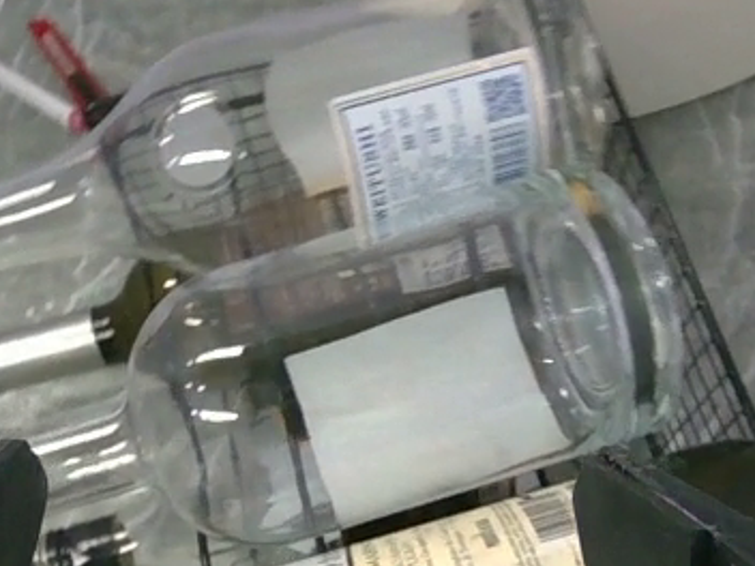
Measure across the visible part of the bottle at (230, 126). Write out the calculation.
Real size ≈ 7.4 cm
Opposite edges: (209, 36), (261, 251)
Size in the image = √((261 - 209)² + (251 - 36)²) = 221 px
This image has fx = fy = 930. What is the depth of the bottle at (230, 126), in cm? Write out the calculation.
Distance from the camera = focal length × real size / size in the image = 930 × 7.4 / 221 = 31.1 cm
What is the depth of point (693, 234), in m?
0.475
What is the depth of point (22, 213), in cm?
32.5
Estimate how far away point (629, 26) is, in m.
0.413
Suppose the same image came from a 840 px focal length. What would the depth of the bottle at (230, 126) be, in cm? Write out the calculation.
Distance from the camera = focal length × real size / size in the image = 840 × 7.4 / 221 = 28.1 cm
